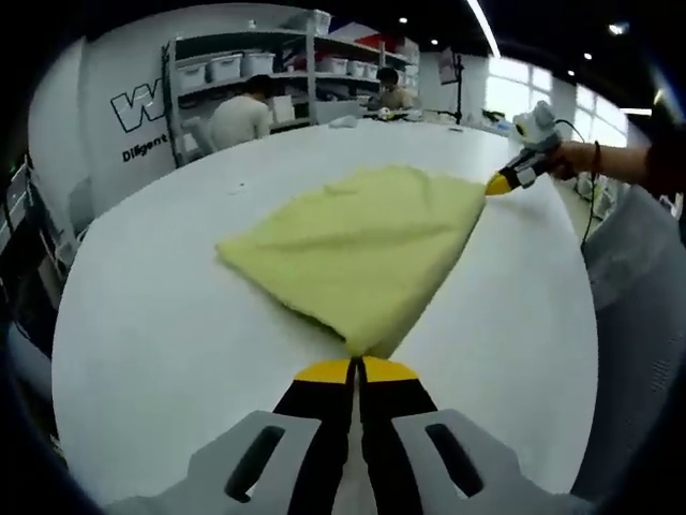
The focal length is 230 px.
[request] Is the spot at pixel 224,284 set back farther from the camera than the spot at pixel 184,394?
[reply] yes
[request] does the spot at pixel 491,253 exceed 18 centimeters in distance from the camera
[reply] yes
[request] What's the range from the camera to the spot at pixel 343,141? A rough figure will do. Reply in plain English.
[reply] That's 54 centimeters.
